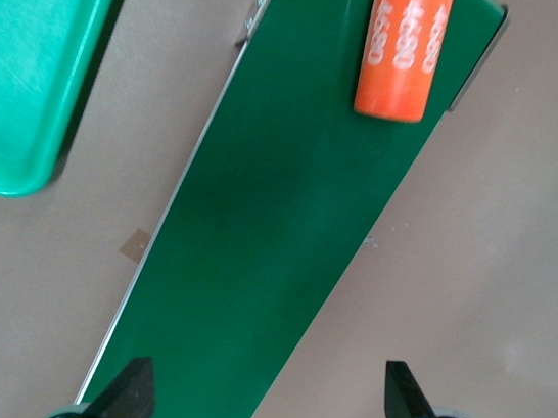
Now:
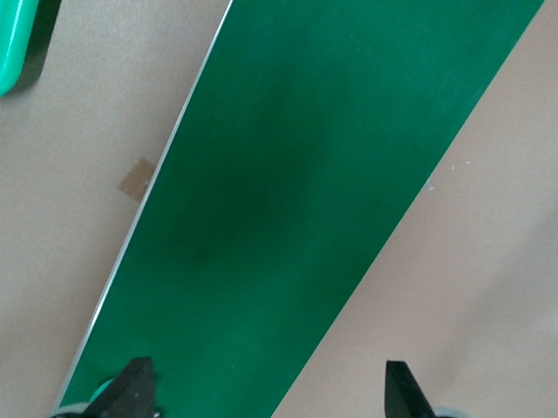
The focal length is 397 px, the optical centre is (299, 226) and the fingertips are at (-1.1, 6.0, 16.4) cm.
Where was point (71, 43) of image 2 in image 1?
[86, 149]
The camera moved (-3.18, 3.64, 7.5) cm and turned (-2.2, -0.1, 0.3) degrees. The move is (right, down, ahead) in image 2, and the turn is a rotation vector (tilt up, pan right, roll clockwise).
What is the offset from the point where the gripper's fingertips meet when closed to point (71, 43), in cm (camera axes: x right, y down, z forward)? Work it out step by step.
Same point in image 1: (86, 149)
Lens distortion: small
With the camera's turn undone = (86, 149) rotated by (2.2, 0.1, -0.3) degrees = (85, 134)
Shift in y = 134 - 43 = 91 px
Pixels from centre = 134 - 226 = -92 px
Depth = (focal length · move down - pixels from centre · move ahead) / shift = (397 · 3.64 - (-92) · 7.5) / 91 = (1445.08 - (-690)) / 91 = 2135.08 / 91 = 23.5 cm
Right of the camera ≈ -13.7 cm
Down from the camera ≈ -11.0 cm
From the fingertips = (right, down, depth) - fingertips = (-13.7, -11.0, 23.5) - (-1.1, 6.0, 16.4) = (-12.6, -17.0, 7.1) cm
Between the fingers? no
